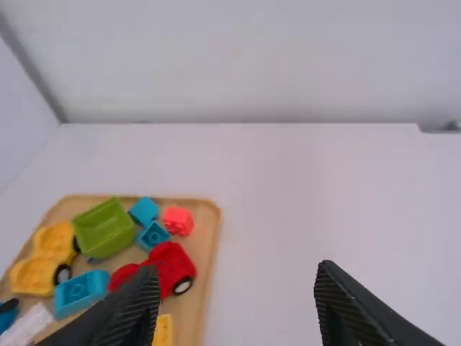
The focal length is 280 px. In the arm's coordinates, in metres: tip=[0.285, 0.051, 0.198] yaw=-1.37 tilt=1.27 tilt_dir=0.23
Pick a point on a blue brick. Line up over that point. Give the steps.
Blue brick: at (75, 295)
Spot straight below the gripper: below the image
Gap right in the image ≈ -0.206 m
Gap up in the image ≈ 0.093 m
Image right, in the arm's axes = (cos(yaw), sin(yaw)) = (cos(-1.37), sin(-1.37)) = (0.199, -0.980)
Image up, in the arm's axes = (-sin(yaw), cos(yaw)) = (0.980, 0.199)
Move = gap right × image right + gap up × image up = -0.206 × (0.199, -0.980) + 0.093 × (0.980, 0.199) = (0.050, 0.220) m
Goal = tip + move = (0.285, 0.051) + (0.050, 0.220) = (0.335, 0.271) m
Length of the move = √(0.050² + 0.220²) = 0.226 m
Lined up before the move (within 0.02 m)? 0.226 ≥ 0.02, so no
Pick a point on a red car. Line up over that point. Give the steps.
Red car: at (170, 259)
Spot straight below the gripper: below the image
Gap right in the image ≈ -0.099 m
Gap up in the image ≈ 0.127 m
Image right, in the arm's axes = (cos(yaw), sin(yaw)) = (cos(-1.37), sin(-1.37)) = (0.199, -0.980)
Image up, in the arm's axes = (-sin(yaw), cos(yaw)) = (0.980, 0.199)
Move = gap right × image right + gap up × image up = -0.099 × (0.199, -0.980) + 0.127 × (0.980, 0.199) = (0.105, 0.122) m
Goal = tip + move = (0.285, 0.051) + (0.105, 0.122) = (0.390, 0.173) m
Length of the move = √(0.105² + 0.122²) = 0.161 m
Lined up before the move (within 0.02 m)? 0.161 ≥ 0.02, so no
